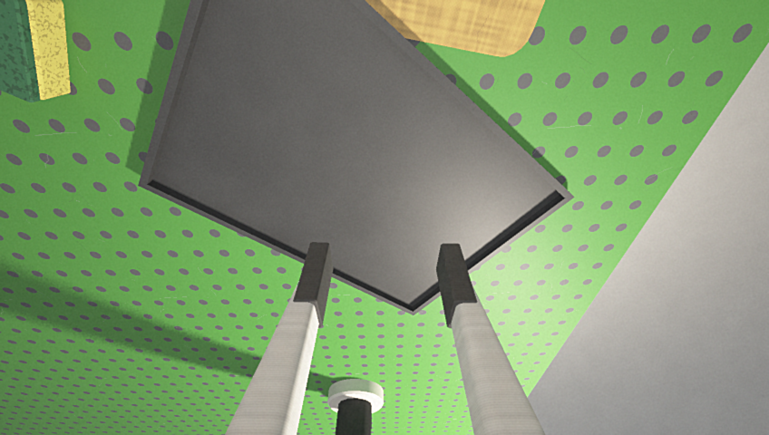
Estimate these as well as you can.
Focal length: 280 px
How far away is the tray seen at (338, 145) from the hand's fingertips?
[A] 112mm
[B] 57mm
A
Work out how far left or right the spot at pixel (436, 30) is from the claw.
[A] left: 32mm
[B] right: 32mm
B
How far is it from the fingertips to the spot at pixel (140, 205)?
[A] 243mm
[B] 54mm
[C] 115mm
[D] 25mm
A
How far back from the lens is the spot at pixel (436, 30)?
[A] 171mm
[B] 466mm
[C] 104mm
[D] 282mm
A
